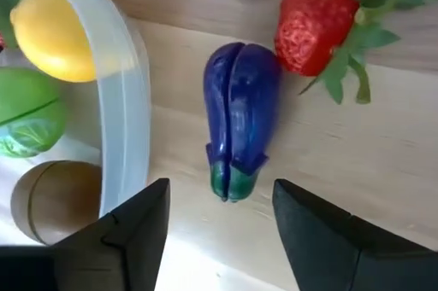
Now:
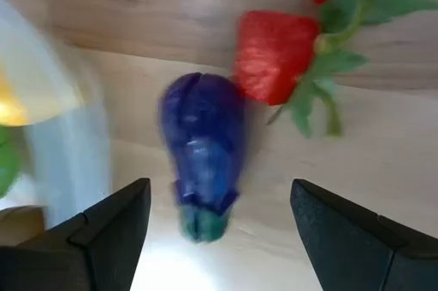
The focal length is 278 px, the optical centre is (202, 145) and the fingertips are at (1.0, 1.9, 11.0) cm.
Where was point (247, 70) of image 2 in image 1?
[289, 39]
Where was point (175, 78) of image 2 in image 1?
[219, 47]
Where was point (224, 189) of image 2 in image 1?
[255, 150]
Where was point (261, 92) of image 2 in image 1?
[300, 60]
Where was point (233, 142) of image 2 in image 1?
[267, 108]
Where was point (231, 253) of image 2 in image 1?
[251, 216]
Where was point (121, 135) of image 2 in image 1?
[160, 101]
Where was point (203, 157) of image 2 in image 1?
[239, 119]
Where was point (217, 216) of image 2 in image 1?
[246, 176]
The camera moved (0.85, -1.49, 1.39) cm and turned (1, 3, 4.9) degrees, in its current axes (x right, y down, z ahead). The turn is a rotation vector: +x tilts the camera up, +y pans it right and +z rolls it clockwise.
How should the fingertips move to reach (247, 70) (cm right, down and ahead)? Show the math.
In image 1: (289, 39)
Lens distortion: small
Corrected for the turn = (289, 39) rotated by (-1, -3, -4.9) degrees = (264, 40)
Shift in y = 40 − 70 = -30 px
Pixels from centre = 40 − 145 = -105 px
Depth = (focal length × move down − pixels from centre × move ahead) ÷ shift = (278 × (-1.49) − (-105) × 1.39) ÷ (-30) = (-414.22 − (-145.95)) ÷ (-30) = -268.27 ÷ (-30) = 8.9 cm
Right of the camera = (x − centre x) × depth ÷ focal length = (247 − 202) × 8.9 ÷ 278 = 1.4 cm
Down from the camera = (y − centre y) × depth ÷ focal length = (70 − 145) × 8.9 ÷ 278 = -2.4 cm
From the fingertips = (right, down, depth) − fingertips = (1.4, -2.4, 8.9) − (1.0, 1.9, 11.0) = (0.4, -4.3, -2.1) cm
Between the fingers? no
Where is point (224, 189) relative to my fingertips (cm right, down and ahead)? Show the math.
In image 1: (255, 150)
Lens distortion: small
Corrected for the turn = (255, 150) rotated by (-1, -3, -4.9) degrees = (241, 151)
Shift in y = 151 − 189 = -38 px
Pixels from centre = 151 − 145 = 6 px
Depth = (focal length × move down − pixels from centre × move ahead) ÷ shift = (278 × (-1.49) − 6 × 1.39) ÷ (-38) = (-414.22 − 8.34) ÷ (-38) = -422.56 ÷ (-38) = 11.1 cm
Right of the camera = (x − centre x) × depth ÷ focal length = (224 − 202) × 11.1 ÷ 278 = 0.9 cm
Down from the camera = (y − centre y) × depth ÷ focal length = (189 − 145) × 11.1 ÷ 278 = 1.8 cm
From the fingertips = (right, down, depth) − fingertips = (0.9, 1.8, 11.1) − (1.0, 1.9, 11.0) = (-0.1, -0.1, 0.1) cm
Between the fingers? yes
